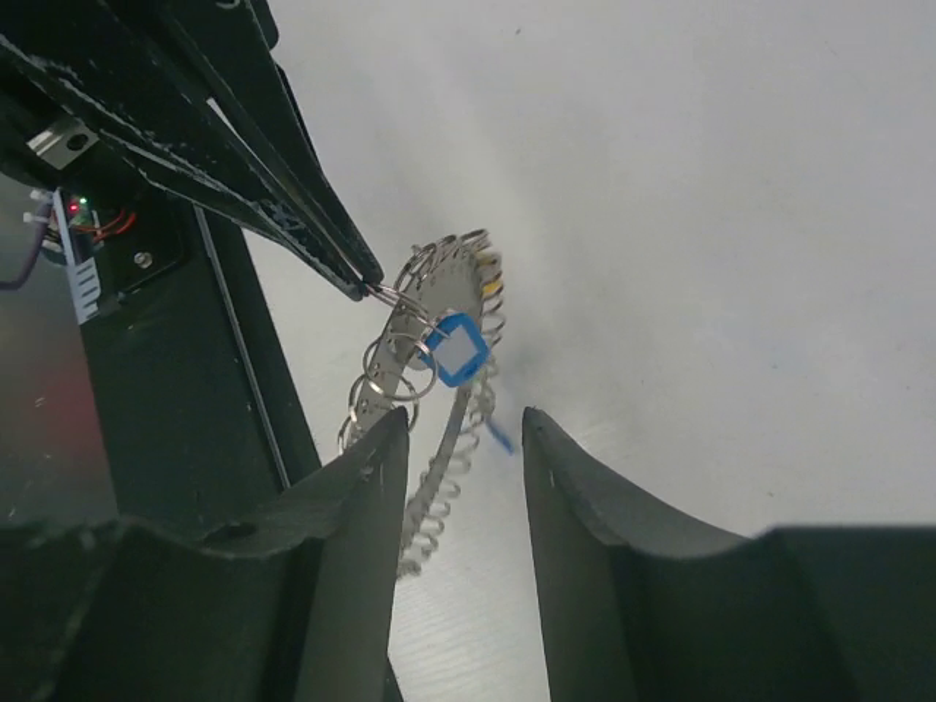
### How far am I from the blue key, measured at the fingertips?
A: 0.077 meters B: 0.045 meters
B

